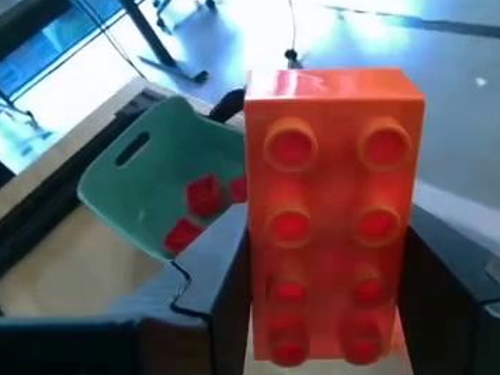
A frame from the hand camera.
Does the orange block located at (332, 121) stretch wider than 5 centimetres? Reply YES or NO.
Answer:
NO.
Along its longest axis, how long is the orange block located at (332, 121)? Answer in a sentence.
Answer:
The true length of the orange block located at (332, 121), not its pixel size, is 6.0 centimetres.
